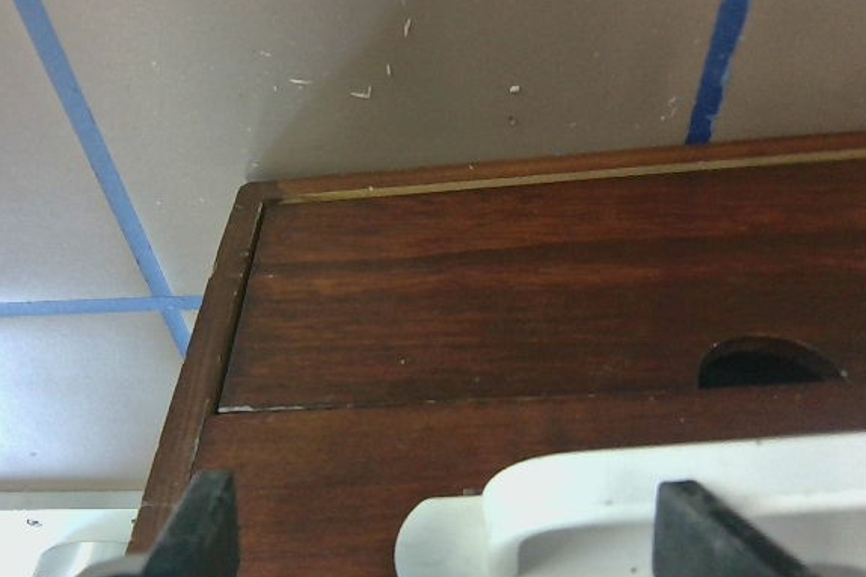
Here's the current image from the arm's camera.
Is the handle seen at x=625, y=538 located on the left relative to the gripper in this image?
No.
